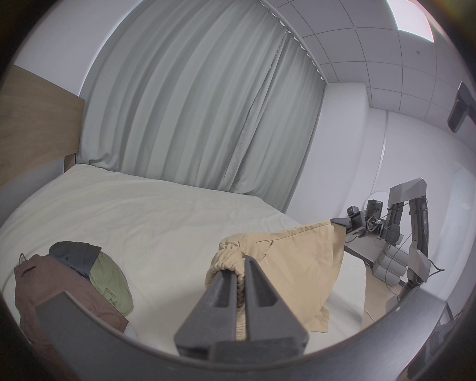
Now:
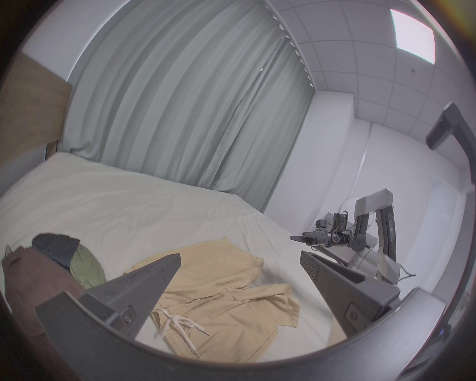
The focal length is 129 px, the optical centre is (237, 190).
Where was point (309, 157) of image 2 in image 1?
[328, 152]
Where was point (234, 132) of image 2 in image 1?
[250, 133]
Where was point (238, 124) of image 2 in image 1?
[253, 124]
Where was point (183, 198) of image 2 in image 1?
[204, 202]
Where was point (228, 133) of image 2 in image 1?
[244, 134]
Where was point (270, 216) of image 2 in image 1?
[292, 216]
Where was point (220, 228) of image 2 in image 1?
[244, 230]
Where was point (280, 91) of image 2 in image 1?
[292, 87]
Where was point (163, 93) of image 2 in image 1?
[176, 101]
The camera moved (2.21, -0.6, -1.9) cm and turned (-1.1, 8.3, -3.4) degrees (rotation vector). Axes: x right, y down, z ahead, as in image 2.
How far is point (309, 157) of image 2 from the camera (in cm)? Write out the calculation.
In image 1: (328, 152)
Lens distortion: too large to triangulate
Estimated depth: about 202.3 cm
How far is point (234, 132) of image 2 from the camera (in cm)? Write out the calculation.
In image 1: (250, 133)
Lens distortion: small
With the camera's turn undone = (250, 133) rotated by (1.1, -8.3, 3.4) degrees = (235, 131)
Parallax in x = 235 - 234 = 1 px, too small to triangulate
Estimated depth: about 131.7 cm
